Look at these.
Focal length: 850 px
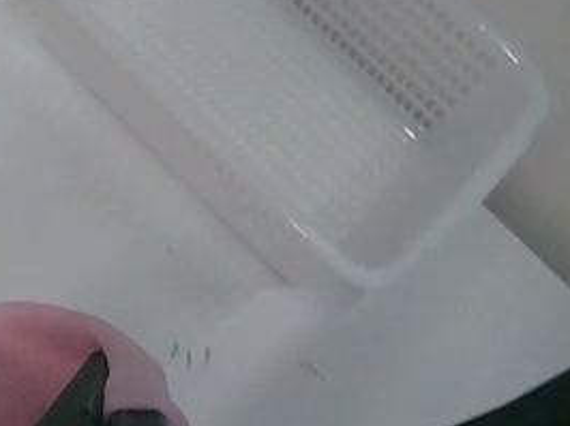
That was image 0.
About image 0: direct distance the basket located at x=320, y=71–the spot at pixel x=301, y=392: 27.6 centimetres
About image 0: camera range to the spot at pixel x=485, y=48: 66.8 centimetres
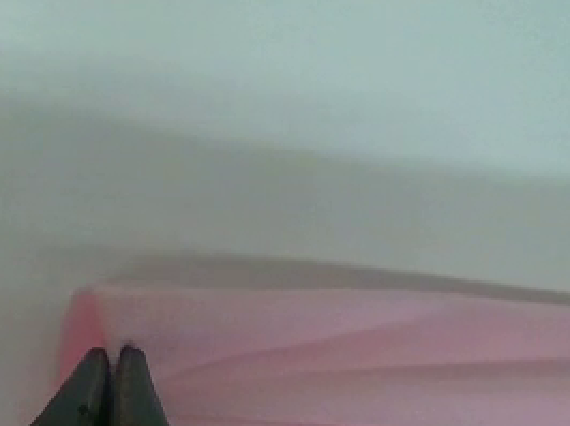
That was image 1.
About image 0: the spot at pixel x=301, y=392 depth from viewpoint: 57.8 centimetres
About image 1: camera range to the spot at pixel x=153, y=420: 10.5 centimetres
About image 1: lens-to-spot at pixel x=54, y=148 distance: 22.2 centimetres
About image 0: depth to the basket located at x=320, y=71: 71.6 centimetres
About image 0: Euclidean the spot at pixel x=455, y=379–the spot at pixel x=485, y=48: 24.8 centimetres
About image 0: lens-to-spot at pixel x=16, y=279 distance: 52.4 centimetres
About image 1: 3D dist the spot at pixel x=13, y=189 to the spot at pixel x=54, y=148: 1.6 centimetres
